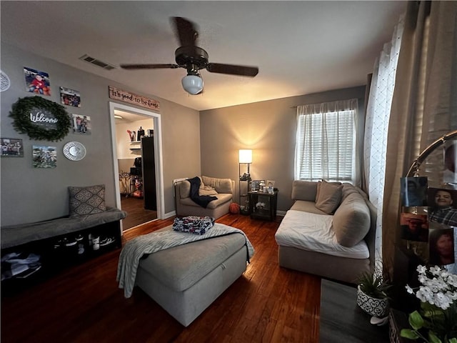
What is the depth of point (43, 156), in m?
2.17
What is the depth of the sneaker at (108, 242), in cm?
246.5
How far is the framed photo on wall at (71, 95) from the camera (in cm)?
237.1
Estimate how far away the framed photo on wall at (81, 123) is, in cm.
249.0
